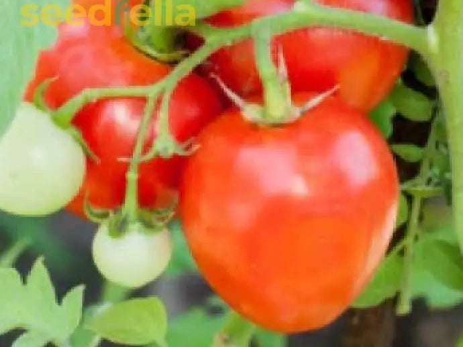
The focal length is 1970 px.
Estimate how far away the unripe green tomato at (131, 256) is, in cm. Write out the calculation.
Edges: (92, 254), (171, 254)
Physical size: about 2.4 cm
Size in pixels = 171 - 92 = 79 px
Distance = focal length * physical size / size in pixels = 1970 * 2.4 / 79 = 59.8 cm
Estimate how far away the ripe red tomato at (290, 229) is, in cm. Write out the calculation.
Edges: (322, 100), (321, 328)
Physical size: about 6.6 cm
Size in pixels = sqrt((322 - 321)^2 + (328 - 100)^2) = 228 px
Distance = focal length * physical size / size in pixels = 1970 * 6.6 / 228 = 57.0 cm
